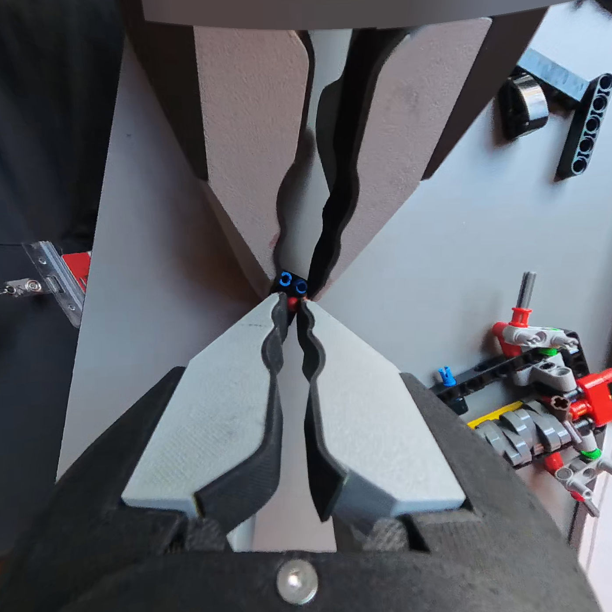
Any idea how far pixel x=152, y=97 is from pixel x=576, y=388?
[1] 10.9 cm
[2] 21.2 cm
[2] 21.2 cm
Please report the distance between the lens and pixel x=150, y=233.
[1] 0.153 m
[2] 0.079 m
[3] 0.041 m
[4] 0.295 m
[1] 0.153 m
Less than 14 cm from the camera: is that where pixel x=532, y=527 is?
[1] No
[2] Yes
[2] Yes
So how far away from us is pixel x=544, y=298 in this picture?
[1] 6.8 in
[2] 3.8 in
[1] 6.8 in
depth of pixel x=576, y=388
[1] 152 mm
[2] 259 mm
[1] 152 mm
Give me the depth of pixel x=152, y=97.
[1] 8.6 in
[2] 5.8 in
[2] 5.8 in
